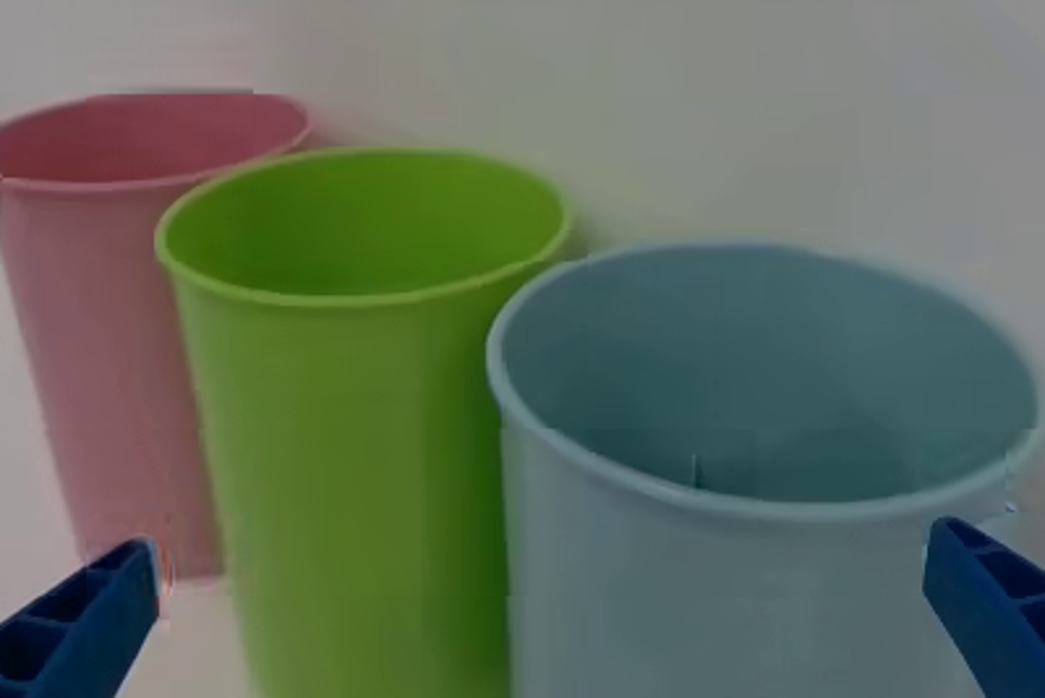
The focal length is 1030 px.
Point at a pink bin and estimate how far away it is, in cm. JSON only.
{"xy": [77, 213], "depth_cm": 44.8}
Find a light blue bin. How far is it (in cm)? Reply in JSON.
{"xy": [730, 683], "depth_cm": 27.1}
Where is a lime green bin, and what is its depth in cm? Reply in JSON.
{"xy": [348, 414], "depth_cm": 36.7}
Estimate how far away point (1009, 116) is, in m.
0.337
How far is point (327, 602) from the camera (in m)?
0.411
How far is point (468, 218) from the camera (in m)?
0.481
